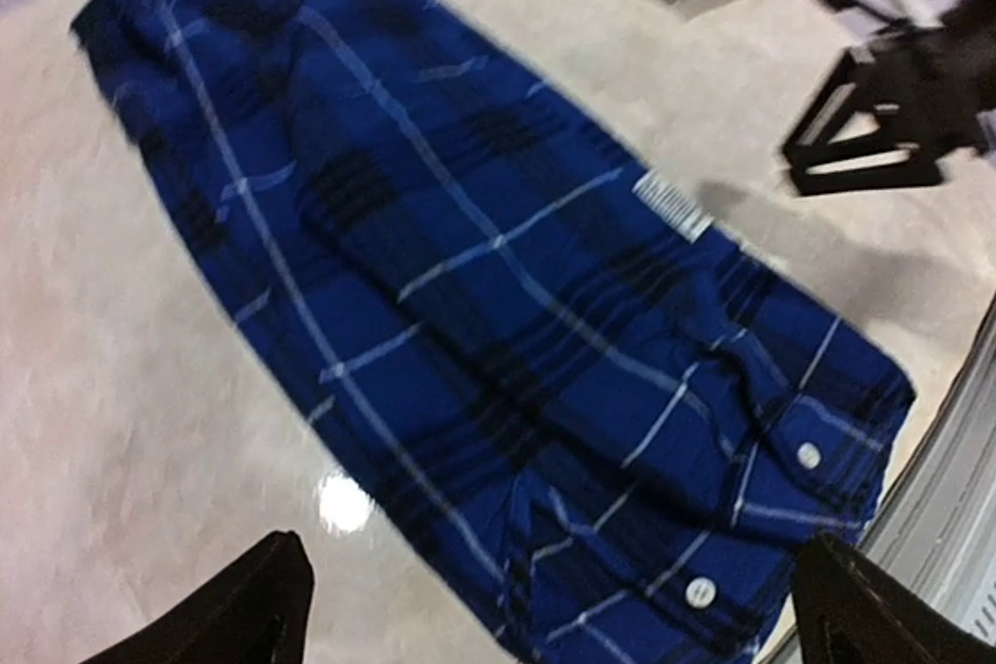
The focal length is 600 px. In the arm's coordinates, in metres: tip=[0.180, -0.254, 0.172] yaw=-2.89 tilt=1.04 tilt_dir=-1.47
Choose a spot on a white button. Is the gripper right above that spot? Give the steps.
White button: at (702, 592)
Spot straight below the gripper: (448, 598)
Error right in the image: about 0.103 m
Error up in the image: about 0.002 m
Image right, in the arm's axes = (cos(yaw), sin(yaw)) = (cos(-2.89), sin(-2.89)) = (-0.969, -0.249)
Image up, in the arm's axes = (-sin(yaw), cos(yaw)) = (0.249, -0.969)
Move = error right * image right + error up * image up = 0.103 * (-0.969, -0.249) + 0.002 * (0.249, -0.969) = (-0.099, -0.028) m
Goal = tip + move = (0.180, -0.254) + (-0.099, -0.028) = (0.081, -0.282) m
Length of the move = sqrt((-0.099)^2 + (-0.028)^2) = 0.103 m
Lined up (within 0.02 m)? 0.103 >= 0.02, so no
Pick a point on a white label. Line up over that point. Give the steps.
White label: at (657, 194)
Spot straight below the gripper: (448, 598)
Error right in the image: about 0.107 m
Error up in the image: about 0.230 m
Image right, in the arm's axes = (cos(yaw), sin(yaw)) = (cos(-2.89), sin(-2.89)) = (-0.969, -0.249)
Image up, in the arm's axes = (-sin(yaw), cos(yaw)) = (0.249, -0.969)
Move = error right * image right + error up * image up = 0.107 * (-0.969, -0.249) + 0.230 * (0.249, -0.969) = (-0.046, -0.250) m
Goal = tip + move = (0.180, -0.254) + (-0.046, -0.250) = (0.134, -0.504) m
Length of the move = sqrt((-0.046)^2 + (-0.250)^2) = 0.254 m
Lined up already (within 0.02 m)? 0.254 >= 0.02, so no
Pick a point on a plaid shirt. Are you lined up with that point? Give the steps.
Plaid shirt: at (608, 423)
Spot straight below the gripper: (448, 598)
Error right in the image: about 0.062 m
Error up in the image: about 0.078 m
Image right, in the arm's axes = (cos(yaw), sin(yaw)) = (cos(-2.89), sin(-2.89)) = (-0.969, -0.249)
Image up, in the arm's axes = (-sin(yaw), cos(yaw)) = (0.249, -0.969)
Move = error right * image right + error up * image up = 0.062 * (-0.969, -0.249) + 0.078 * (0.249, -0.969) = (-0.041, -0.091) m
Goal = tip + move = (0.180, -0.254) + (-0.041, -0.091) = (0.139, -0.345) m
Length of the move = sqrt((-0.041)^2 + (-0.091)^2) = 0.100 m
Lined up (within 0.02 m)? 0.100 >= 0.02, so no
